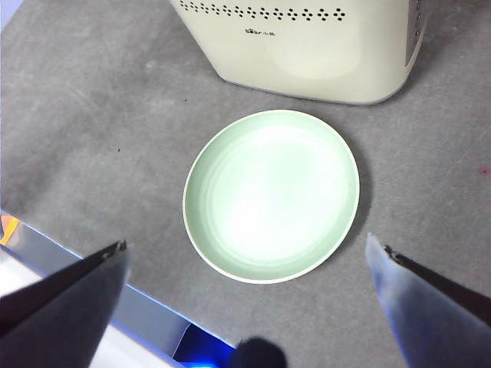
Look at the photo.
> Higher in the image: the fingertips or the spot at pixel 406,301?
The fingertips.
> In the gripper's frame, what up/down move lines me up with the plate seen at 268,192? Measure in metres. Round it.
Down 0.08 metres.
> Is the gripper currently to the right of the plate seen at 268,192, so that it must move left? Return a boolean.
False
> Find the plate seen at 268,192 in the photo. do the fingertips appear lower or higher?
Lower.
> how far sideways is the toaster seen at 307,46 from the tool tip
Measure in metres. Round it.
Right 0.05 metres.
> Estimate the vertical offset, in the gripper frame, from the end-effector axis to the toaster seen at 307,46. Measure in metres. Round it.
Up 0.07 metres.
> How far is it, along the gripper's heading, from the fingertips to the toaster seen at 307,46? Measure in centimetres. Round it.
23 centimetres.
